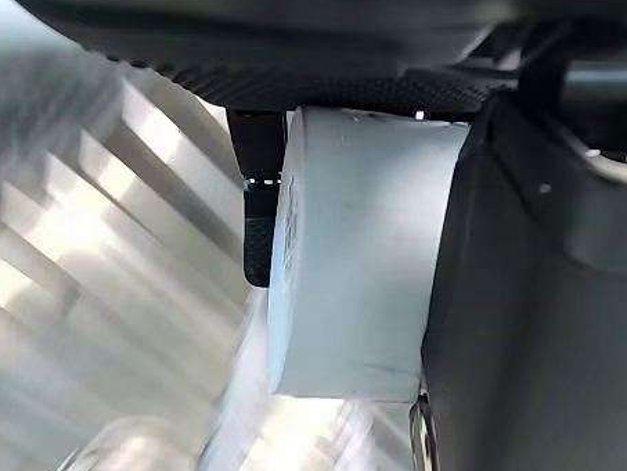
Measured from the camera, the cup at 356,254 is 2.8in away.
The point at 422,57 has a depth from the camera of 1.9in.
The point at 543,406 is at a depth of 1.9in.
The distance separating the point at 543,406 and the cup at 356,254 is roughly 1.4in.
